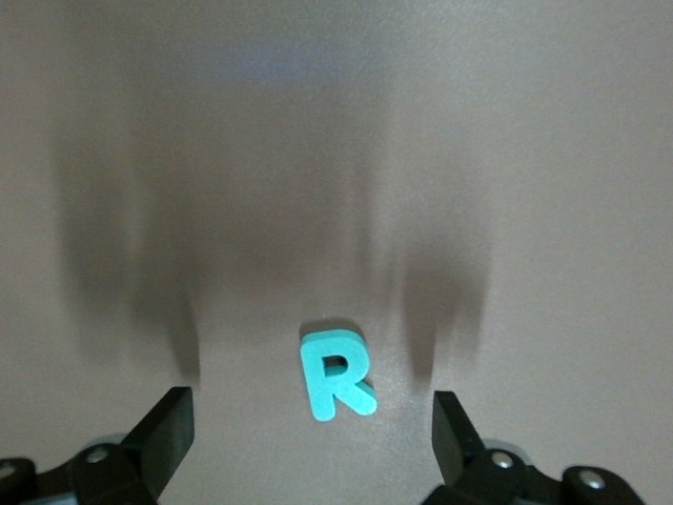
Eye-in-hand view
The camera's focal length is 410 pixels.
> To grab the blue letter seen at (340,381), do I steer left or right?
right
